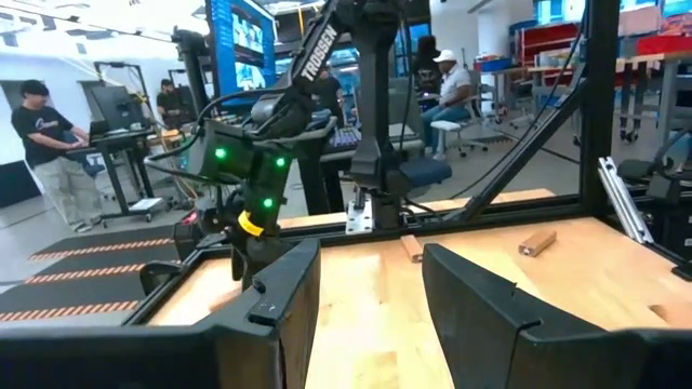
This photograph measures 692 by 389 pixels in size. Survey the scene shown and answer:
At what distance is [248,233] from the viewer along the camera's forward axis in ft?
1.50

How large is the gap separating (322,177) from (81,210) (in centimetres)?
376.0

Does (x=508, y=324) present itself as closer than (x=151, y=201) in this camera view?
Yes

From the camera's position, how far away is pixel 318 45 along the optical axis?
0.50m

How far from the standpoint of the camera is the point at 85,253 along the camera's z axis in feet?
10.49

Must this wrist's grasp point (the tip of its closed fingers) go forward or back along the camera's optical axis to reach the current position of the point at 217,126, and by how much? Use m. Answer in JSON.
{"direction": "forward", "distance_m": 0.311}

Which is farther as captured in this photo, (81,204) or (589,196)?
(81,204)

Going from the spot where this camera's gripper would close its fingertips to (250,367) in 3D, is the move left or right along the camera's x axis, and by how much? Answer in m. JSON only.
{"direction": "left", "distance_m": 0.023}

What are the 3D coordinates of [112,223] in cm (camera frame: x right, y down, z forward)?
(-269.4, 28.8, 396.1)

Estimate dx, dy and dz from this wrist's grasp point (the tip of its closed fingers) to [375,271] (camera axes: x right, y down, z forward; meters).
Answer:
(0.032, 0.096, 0.437)

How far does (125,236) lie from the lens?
349.2 centimetres

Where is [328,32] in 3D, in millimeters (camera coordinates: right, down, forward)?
(-30, -241, 510)

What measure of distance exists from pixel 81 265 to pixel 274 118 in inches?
132.61

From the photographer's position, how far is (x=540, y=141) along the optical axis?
1.942 ft

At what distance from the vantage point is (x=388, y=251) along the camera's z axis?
604 mm

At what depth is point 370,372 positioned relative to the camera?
0.35 m

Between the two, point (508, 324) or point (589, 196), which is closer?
point (508, 324)

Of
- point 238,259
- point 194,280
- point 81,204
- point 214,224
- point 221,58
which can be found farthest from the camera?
point 81,204

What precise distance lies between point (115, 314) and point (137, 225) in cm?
192.8

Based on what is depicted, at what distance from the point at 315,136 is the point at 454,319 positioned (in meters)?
1.12

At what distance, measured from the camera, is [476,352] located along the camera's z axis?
2.89 inches

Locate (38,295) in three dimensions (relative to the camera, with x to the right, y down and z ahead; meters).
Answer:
(-2.267, 0.713, 2.527)

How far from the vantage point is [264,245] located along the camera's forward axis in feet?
1.43

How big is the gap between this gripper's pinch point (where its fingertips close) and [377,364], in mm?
298

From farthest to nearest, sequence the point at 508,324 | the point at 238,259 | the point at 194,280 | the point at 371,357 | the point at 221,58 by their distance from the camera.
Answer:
the point at 221,58, the point at 194,280, the point at 238,259, the point at 371,357, the point at 508,324

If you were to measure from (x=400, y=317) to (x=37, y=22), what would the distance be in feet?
18.80

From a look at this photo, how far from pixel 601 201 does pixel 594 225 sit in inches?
1.91
